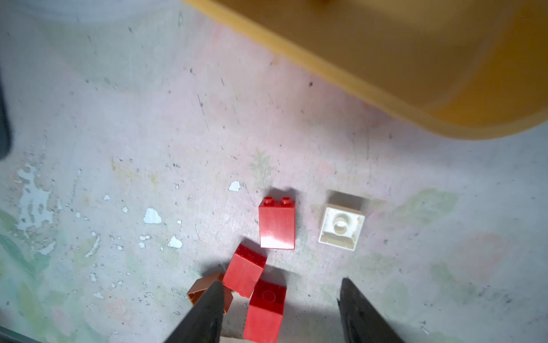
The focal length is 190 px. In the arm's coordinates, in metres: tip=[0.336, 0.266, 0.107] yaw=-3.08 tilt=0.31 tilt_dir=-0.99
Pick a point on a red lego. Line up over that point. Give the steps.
Red lego: at (276, 212)
Going straight down, the gripper lands at: (290, 220)
Offset right in the image ≈ -0.012 m
Offset up in the image ≈ 0.007 m
Image right, in the arm's axes = (cos(yaw), sin(yaw)) = (cos(-3.08), sin(-3.08)) = (-0.998, -0.062)
Image up, in the arm's axes = (-sin(yaw), cos(yaw)) = (0.062, -0.998)
Move = offset right × image right + offset up × image up = -0.012 × (-0.998, -0.062) + 0.007 × (0.062, -0.998) = (0.012, -0.006) m
Target = tip + move = (0.336, 0.266) + (0.012, -0.006) = (0.348, 0.260) m
Distance to move = √(0.012² + (-0.006)²) = 0.013 m
Lined up to begin with (within 0.02 m)? 0.013 < 0.02, so yes
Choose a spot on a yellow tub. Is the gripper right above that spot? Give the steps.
Yellow tub: at (448, 62)
Going straight down, the gripper lands at: (290, 220)
Offset right in the image ≈ 0.111 m
Offset up in the image ≈ 0.118 m
Image right, in the arm's axes = (cos(yaw), sin(yaw)) = (cos(-3.08), sin(-3.08)) = (-0.998, -0.062)
Image up, in the arm's axes = (-sin(yaw), cos(yaw)) = (0.062, -0.998)
Move = offset right × image right + offset up × image up = 0.111 × (-0.998, -0.062) + 0.118 × (0.062, -0.998) = (-0.103, -0.125) m
Target = tip + move = (0.336, 0.266) + (-0.103, -0.125) = (0.233, 0.141) m
Distance to move = √((-0.103)² + (-0.125)²) = 0.162 m
Lined up (within 0.02 m)? 0.162 ≥ 0.02, so no
